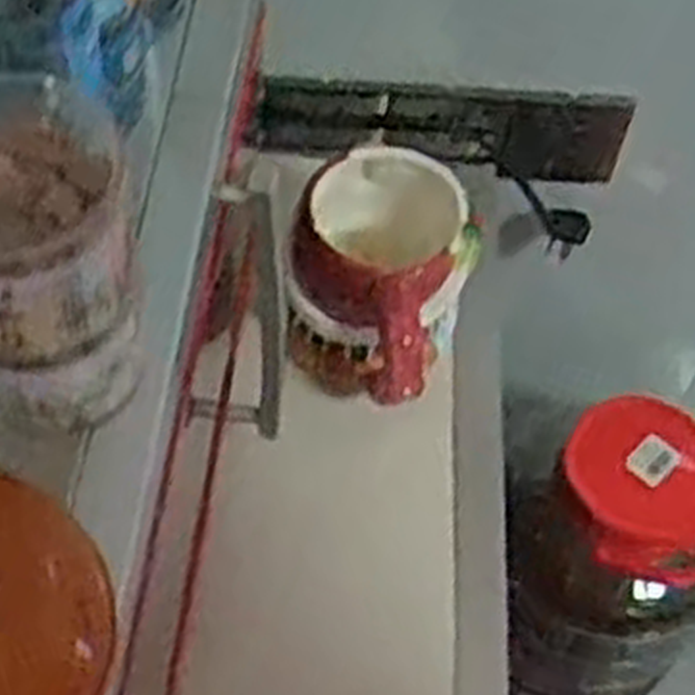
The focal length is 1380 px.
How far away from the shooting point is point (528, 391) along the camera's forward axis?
1.34m

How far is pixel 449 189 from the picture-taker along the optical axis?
0.84 metres

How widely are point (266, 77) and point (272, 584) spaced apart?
13.38 inches

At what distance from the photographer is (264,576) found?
3.051 ft

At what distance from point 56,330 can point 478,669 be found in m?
0.59

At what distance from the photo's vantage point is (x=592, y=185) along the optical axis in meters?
1.05

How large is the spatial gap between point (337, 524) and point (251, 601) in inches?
3.17

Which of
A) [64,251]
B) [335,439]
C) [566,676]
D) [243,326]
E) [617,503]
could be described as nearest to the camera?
[64,251]

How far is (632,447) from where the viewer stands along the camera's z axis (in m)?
1.06

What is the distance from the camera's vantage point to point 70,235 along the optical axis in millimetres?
440

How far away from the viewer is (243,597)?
930mm

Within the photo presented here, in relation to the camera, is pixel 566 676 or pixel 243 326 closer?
pixel 243 326

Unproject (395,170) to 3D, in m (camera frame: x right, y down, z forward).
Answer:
(0.028, -0.105, 0.833)

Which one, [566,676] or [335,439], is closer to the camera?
[335,439]

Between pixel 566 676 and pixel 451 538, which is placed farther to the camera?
pixel 566 676

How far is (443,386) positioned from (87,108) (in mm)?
452

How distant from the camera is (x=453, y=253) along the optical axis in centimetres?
79.3

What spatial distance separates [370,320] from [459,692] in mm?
311

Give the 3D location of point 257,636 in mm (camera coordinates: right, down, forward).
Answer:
(-62, 198, 937)

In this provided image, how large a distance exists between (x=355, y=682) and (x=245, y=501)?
0.518 ft

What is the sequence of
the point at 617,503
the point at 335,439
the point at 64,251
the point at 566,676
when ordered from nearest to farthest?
the point at 64,251 < the point at 335,439 < the point at 617,503 < the point at 566,676

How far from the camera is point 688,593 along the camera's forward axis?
107.6cm

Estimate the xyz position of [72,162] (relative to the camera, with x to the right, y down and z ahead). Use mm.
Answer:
(-90, -60, 451)
